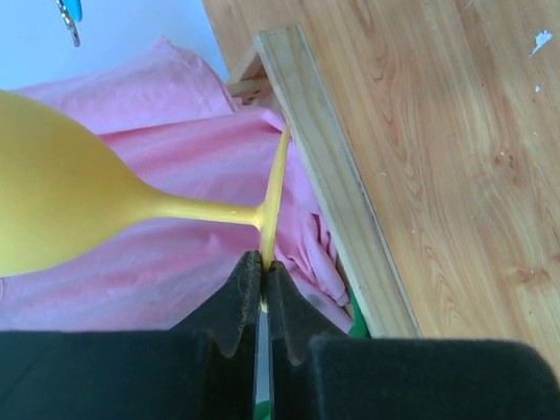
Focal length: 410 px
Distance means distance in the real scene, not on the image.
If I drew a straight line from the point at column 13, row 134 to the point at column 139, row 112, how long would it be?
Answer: 19.3 centimetres.
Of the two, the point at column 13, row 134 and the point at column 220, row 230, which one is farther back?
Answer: The point at column 220, row 230.
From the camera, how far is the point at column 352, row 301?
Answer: 51.5 centimetres.
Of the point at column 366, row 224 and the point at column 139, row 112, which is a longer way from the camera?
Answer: The point at column 366, row 224.
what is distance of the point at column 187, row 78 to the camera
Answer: 32.4 centimetres.
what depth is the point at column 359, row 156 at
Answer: 44.5 centimetres.
